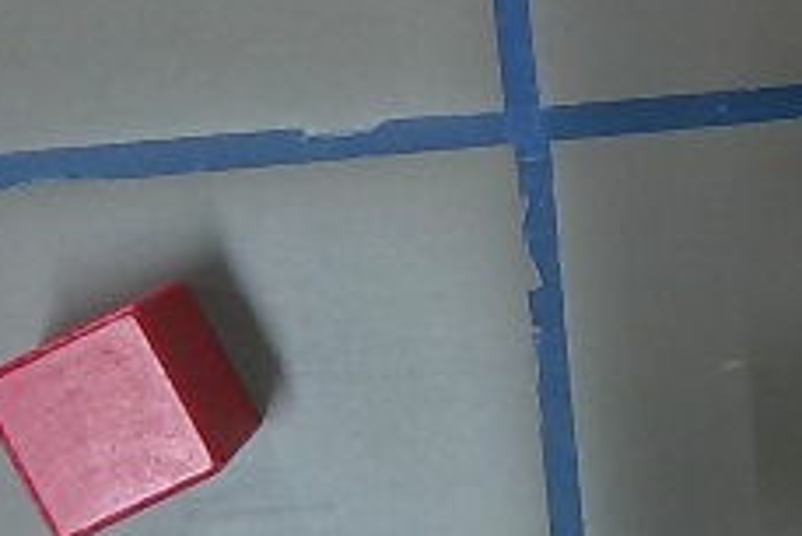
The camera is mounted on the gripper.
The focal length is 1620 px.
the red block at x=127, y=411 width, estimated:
2.5 in
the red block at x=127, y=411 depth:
16.6 in
